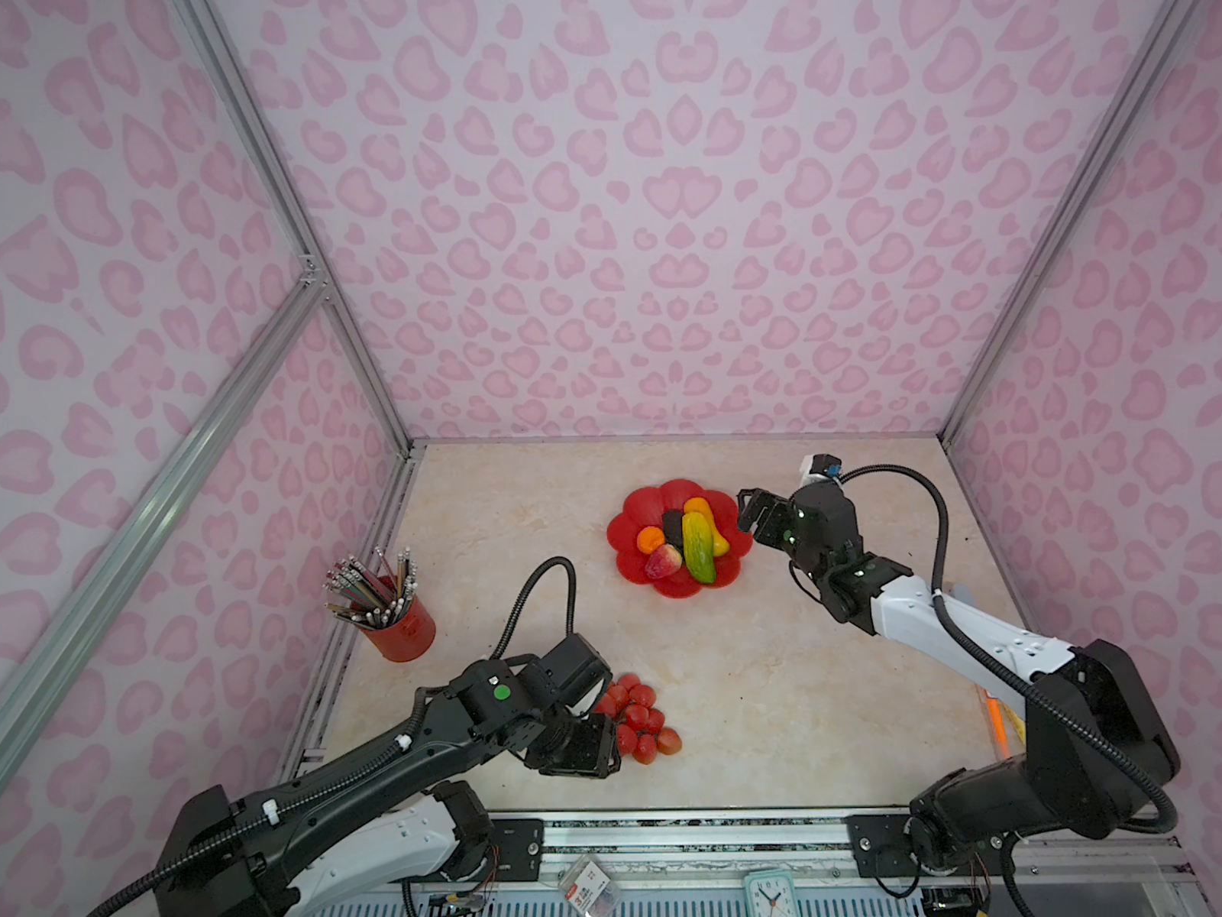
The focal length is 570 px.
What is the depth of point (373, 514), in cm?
116.7
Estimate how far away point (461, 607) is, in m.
0.99
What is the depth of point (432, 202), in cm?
89.2
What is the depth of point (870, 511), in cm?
111.5
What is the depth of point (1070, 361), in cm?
93.2
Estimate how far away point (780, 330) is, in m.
1.08
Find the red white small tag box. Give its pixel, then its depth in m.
(587, 876), 0.707 m
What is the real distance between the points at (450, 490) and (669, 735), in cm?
65.7
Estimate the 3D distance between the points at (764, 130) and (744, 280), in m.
0.23
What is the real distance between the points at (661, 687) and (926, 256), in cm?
83.6
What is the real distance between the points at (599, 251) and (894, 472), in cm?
59.2
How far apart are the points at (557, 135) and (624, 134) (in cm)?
9.7
